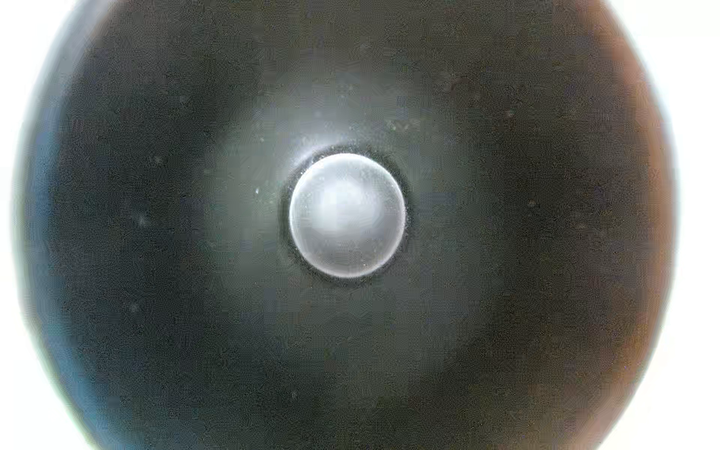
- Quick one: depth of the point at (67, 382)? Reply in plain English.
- 5.6 cm or so.
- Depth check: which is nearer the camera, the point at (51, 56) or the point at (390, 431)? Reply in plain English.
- The point at (51, 56) is in front.
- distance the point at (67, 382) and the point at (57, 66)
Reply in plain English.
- Around 6.5 cm.
